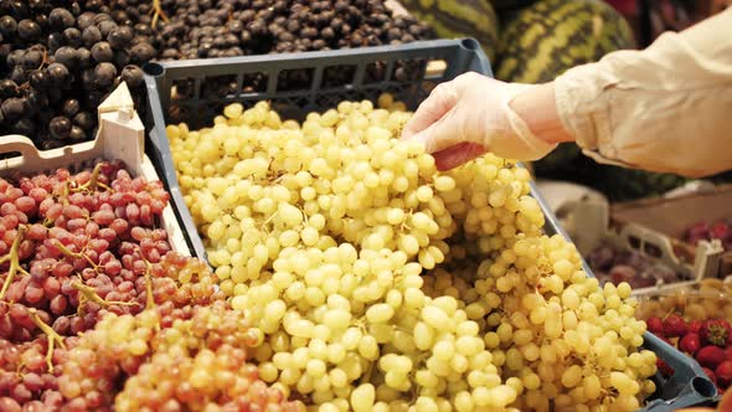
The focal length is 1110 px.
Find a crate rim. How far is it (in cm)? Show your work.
Location: (315, 57)
Opposite edges: (142, 67), (479, 45)
Size in pixels = √((479 − 142)² + (67 − 45)²) = 338 px
Real size ≈ 40.2 cm
Depth = focal length × real size ÷ size in pixels = 1110 × 40.2 ÷ 338 = 132.0 cm
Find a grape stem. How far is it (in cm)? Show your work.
Location: (94, 297)
Opposite edges: (71, 284), (135, 304)
Size in pixels = √((135 − 71)² + (304 − 284)²) = 67 px
Real size ≈ 6.4 cm
Depth = focal length × real size ÷ size in pixels = 1110 × 6.4 ÷ 67 = 106.0 cm
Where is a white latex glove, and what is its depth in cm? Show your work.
Location: (474, 122)
Opposite edges: (412, 117), (556, 145)
Size in pixels = √((556 − 412)² + (145 − 117)²) = 147 px
Real size ≈ 14.7 cm
Depth = focal length × real size ÷ size in pixels = 1110 × 14.7 ÷ 147 = 111.0 cm
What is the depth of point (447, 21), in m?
1.943
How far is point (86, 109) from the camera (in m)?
1.310
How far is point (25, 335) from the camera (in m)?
1.063
